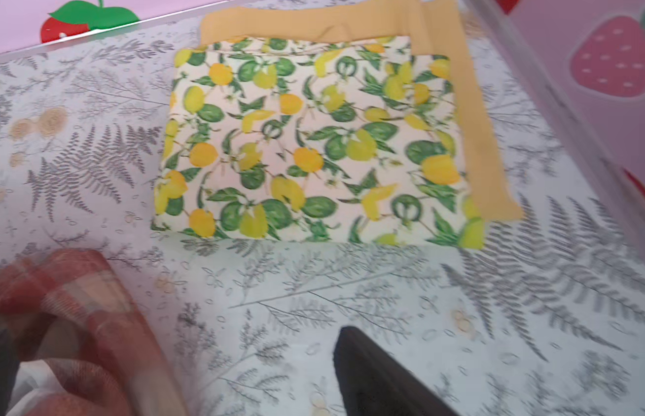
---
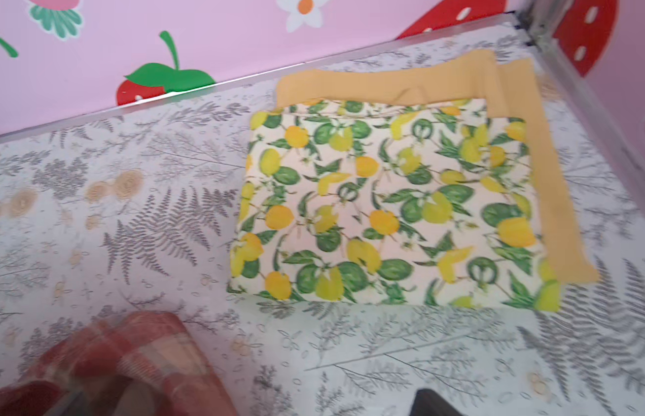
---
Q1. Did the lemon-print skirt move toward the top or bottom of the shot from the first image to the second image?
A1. bottom

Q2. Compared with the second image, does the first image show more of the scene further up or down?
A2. down

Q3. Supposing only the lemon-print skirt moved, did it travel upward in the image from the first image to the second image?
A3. no

